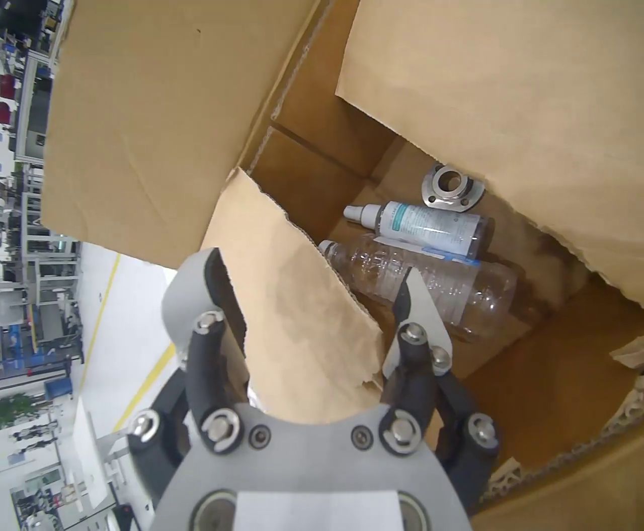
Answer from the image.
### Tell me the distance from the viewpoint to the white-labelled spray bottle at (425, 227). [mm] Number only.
219

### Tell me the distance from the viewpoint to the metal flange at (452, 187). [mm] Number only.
234

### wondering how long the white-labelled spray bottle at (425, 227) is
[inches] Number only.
5.9

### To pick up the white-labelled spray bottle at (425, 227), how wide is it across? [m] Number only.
0.037

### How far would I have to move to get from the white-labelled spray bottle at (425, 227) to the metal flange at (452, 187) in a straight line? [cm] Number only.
5.7

